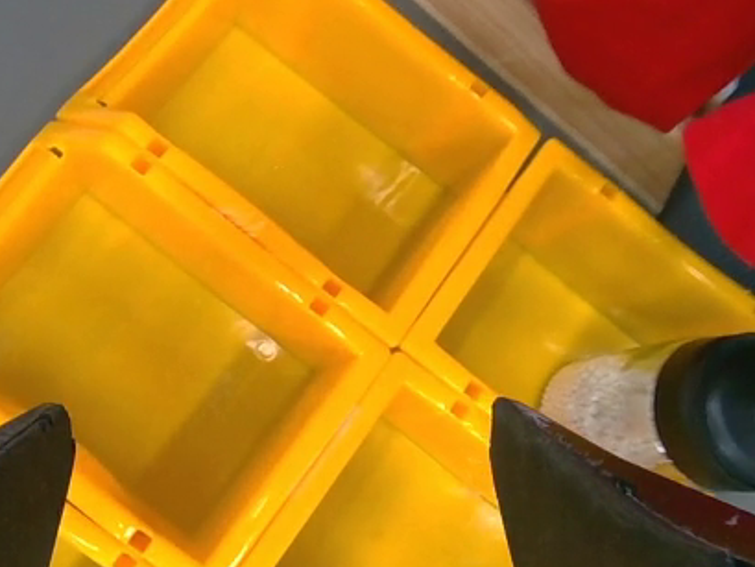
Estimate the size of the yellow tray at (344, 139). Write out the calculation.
Physical span ≈ 17.8 cm
Edge pixels: (161, 10), (476, 228)
Apparent span = √((476 - 161)² + (228 - 10)²) = 383 px
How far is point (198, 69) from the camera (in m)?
0.37
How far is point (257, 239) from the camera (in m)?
0.28
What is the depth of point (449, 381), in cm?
28.8
